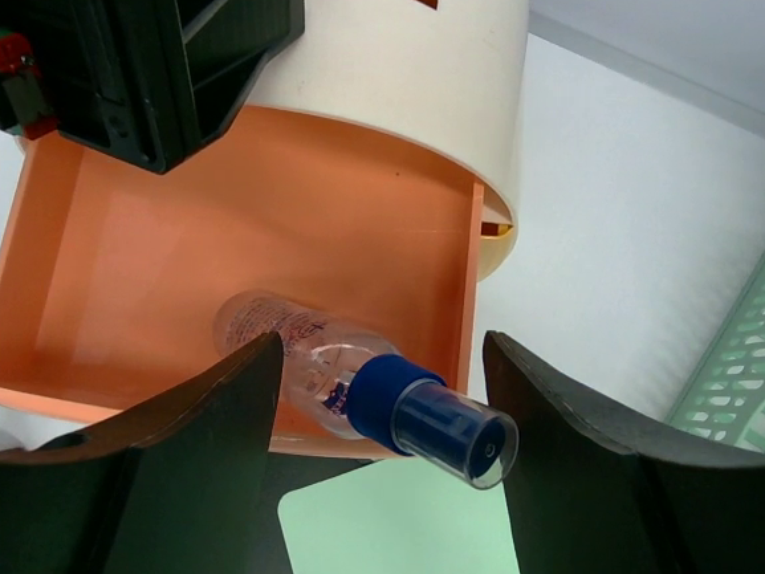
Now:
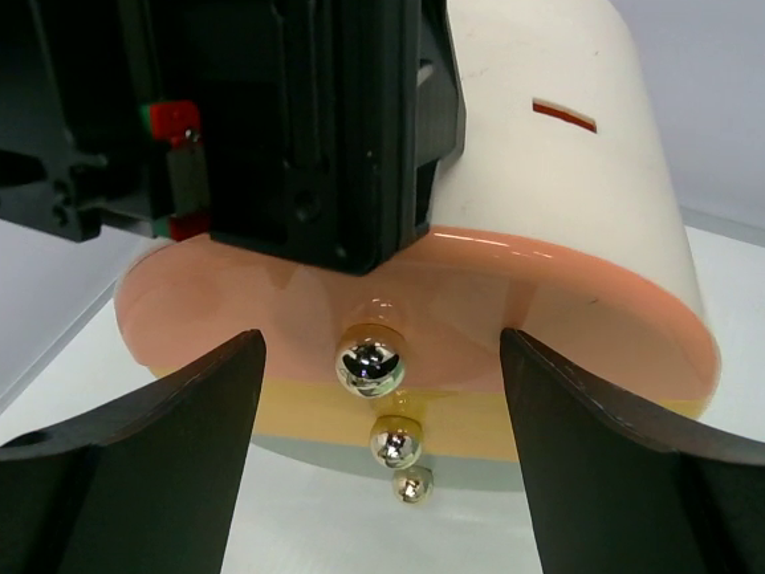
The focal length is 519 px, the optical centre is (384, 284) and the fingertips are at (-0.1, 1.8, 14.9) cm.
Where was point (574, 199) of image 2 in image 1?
[394, 81]
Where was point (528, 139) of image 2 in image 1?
[368, 18]
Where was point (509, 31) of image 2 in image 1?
out of view
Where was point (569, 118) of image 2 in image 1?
out of view
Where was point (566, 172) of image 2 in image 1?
[393, 54]
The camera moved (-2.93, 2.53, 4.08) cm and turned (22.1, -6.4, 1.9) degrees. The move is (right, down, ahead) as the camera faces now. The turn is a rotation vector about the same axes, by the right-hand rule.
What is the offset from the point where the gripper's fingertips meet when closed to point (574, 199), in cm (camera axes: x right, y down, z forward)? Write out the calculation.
Match in image 1: (394, 81)
Lens distortion: small
Without the rotation = (394, 81) rotated by (-22.1, 6.4, -1.9) degrees = (447, 289)
Parallax in x = 447 − 574 = -127 px
Pixels from centre = 447 − 384 = 63 px
Depth = (focal length × move right − pixels from centre × move ahead) ÷ parallax = (519 × (-2.93) − 63 × 4.08) ÷ (-127) = (-1520.67 − 257.04) ÷ (-127) = -1777.71 ÷ (-127) = 14.0 cm
Right of the camera = (x − centre x) × depth ÷ focal length = (574 − 384) × 14.0 ÷ 519 = 5.1 cm
Down from the camera = (y − centre y) × depth ÷ focal length = (199 − 284) × 14.0 ÷ 519 = -2.3 cm
Offset = (right, down, depth) − fingertips = (5.1, -2.3, 14.0) − (-0.1, 1.8, 14.9) = (5.2, -4.1, -0.9) cm
Between the fingers? no
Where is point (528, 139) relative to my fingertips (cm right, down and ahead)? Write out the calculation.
Match in image 1: (368, 18)
Lens distortion: small
Without the rotation = (368, 18) rotated by (-22.1, 6.4, -1.9) degrees = (421, 238)
Parallax in x = 421 − 528 = -107 px
Pixels from centre = 421 − 384 = 37 px
Depth = (focal length × move right − pixels from centre × move ahead) ÷ parallax = (519 × (-2.93) − 37 × 4.08) ÷ (-107) = (-1520.67 − 150.96) ÷ (-107) = -1671.63 ÷ (-107) = 15.6 cm
Right of the camera = (x − centre x) × depth ÷ focal length = (528 − 384) × 15.6 ÷ 519 = 4.3 cm
Down from the camera = (y − centre y) × depth ÷ focal length = (139 − 284) × 15.6 ÷ 519 = -4.4 cm
Offset = (right, down, depth) − fingertips = (4.3, -4.4, 15.6) − (-0.1, 1.8, 14.9) = (4.4, -6.2, 0.7) cm
Between the fingers? no
